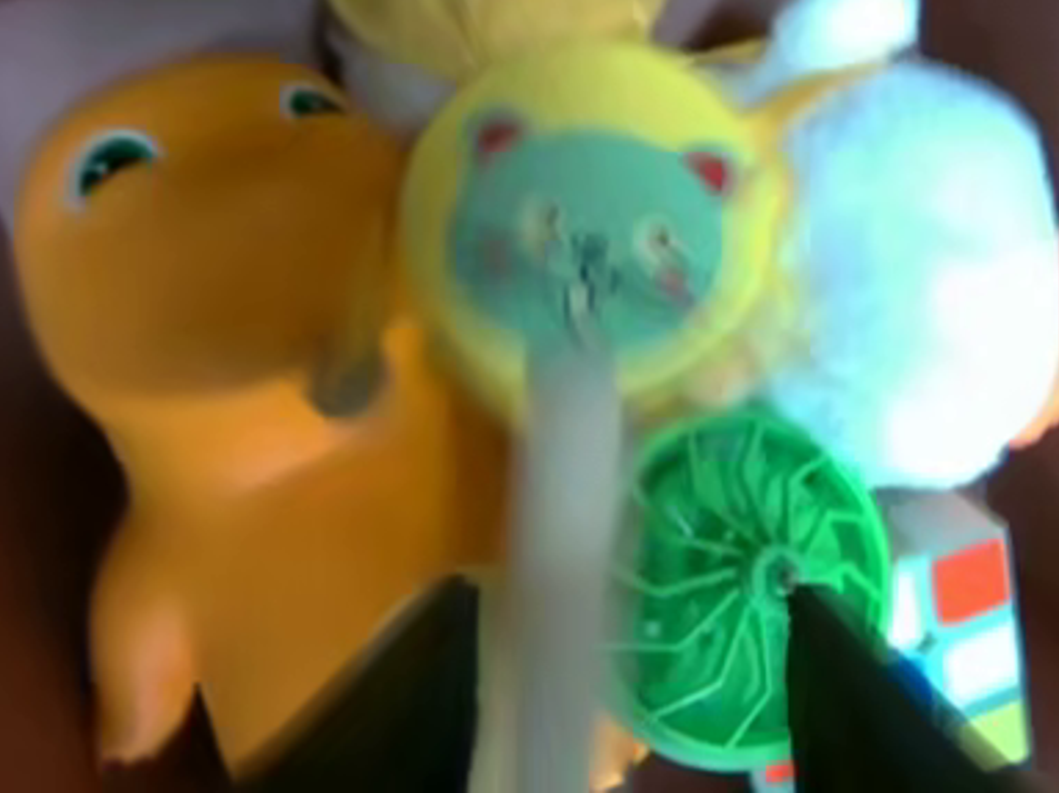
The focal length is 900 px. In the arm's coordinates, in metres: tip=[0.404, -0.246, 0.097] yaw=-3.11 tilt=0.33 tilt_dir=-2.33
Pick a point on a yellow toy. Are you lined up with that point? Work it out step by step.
Yellow toy: at (211, 183)
Going straight down, the gripper lands at: (602, 550)
Error right in the picture ≈ -0.046 m
Error up in the picture ≈ 0.041 m
Picture right, in the arm's axes = (cos(yaw), sin(yaw)) = (cos(-3.11), sin(-3.11)) = (-1.000, -0.032)
Picture up, in the arm's axes = (-sin(yaw), cos(yaw)) = (0.032, -1.000)
Move = error right · picture right + error up · picture up = -0.046 · (-1.000, -0.032) + 0.041 · (0.032, -1.000) = (0.047, -0.040) m
New position = tip + move = (0.404, -0.246) + (0.047, -0.040) = (0.451, -0.286) m
Distance to move = √(0.047² + (-0.040)²) = 0.062 m
Lined up (within 0.02 m)? 0.062 ≥ 0.02, so no
